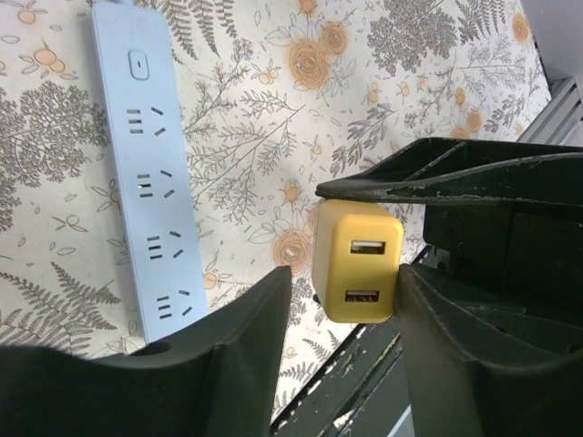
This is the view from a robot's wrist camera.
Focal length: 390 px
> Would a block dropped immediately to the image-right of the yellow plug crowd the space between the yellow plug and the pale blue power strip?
no
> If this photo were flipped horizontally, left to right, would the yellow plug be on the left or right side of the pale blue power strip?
left
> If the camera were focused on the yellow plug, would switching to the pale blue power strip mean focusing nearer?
no
